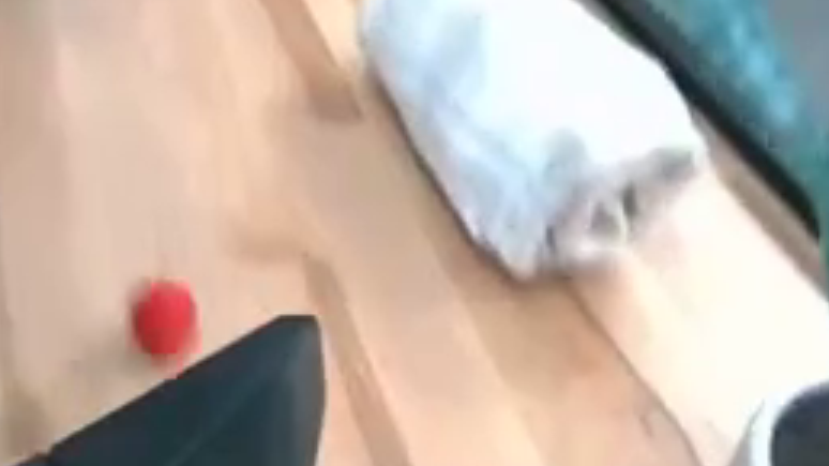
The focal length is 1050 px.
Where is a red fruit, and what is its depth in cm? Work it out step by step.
Pixel: (165, 310)
Opposite edges: (165, 281), (165, 361)
Apparent span = 361 - 281 = 80 px
Physical span: about 2.8 cm
Depth = focal length * physical span / apparent span = 1050 * 2.8 / 80 = 36.8 cm
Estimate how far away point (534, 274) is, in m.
0.448
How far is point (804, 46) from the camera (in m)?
2.963
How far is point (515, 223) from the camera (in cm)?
42.7
